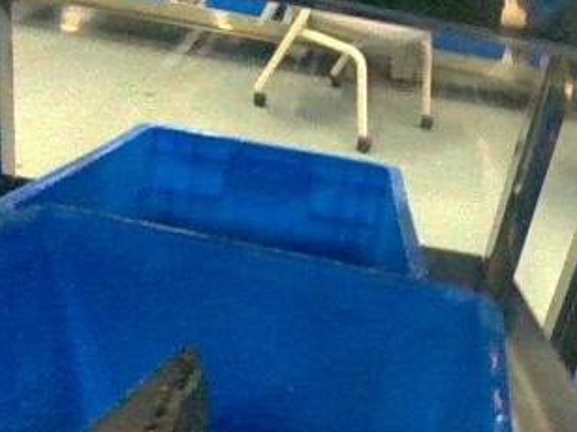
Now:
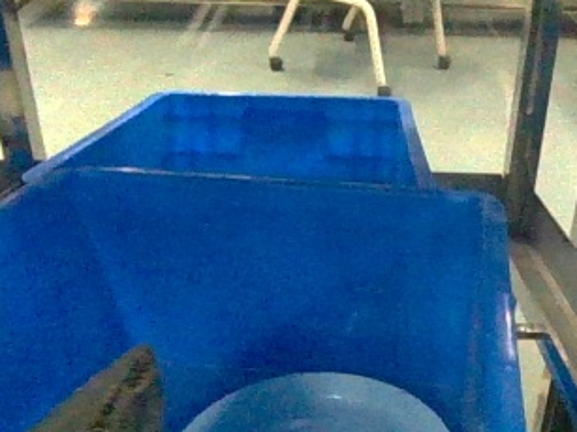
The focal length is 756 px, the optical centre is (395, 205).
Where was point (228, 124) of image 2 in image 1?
[210, 166]
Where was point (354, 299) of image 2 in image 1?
[328, 384]
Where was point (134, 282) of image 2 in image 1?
[95, 334]
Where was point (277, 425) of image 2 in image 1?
out of view
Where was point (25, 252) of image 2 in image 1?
out of view
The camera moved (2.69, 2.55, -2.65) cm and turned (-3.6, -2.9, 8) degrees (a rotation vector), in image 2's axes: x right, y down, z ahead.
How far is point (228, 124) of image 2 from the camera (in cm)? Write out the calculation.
In image 1: (210, 166)
Lens distortion: small
Without the rotation = (210, 166) rotated by (3.6, 2.9, -8) degrees = (242, 142)
Parallax in y = 142 - 124 = 18 px
Pixels from centre = 142 - 205 = -63 px
Depth = (focal length * move down - pixels from centre * move ahead) / parallax = (756 * 2.55 - (-63) * (-2.65)) / 18 = (1927.8 - 166.95) / 18 = 1760.85 / 18 = 97.8 cm
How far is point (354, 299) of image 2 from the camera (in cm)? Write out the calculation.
In image 1: (328, 384)
Lens distortion: small
Without the rotation = (328, 384) rotated by (3.6, 2.9, -8) degrees = (389, 339)
Parallax in y = 339 - 299 = 40 px
Pixels from centre = 339 - 205 = 134 px
Depth = (focal length * move down - pixels from centre * move ahead) / parallax = (756 * 2.55 - 134 * (-2.65)) / 40 = (1927.8 - (-355.1)) / 40 = 2282.9 / 40 = 57.1 cm
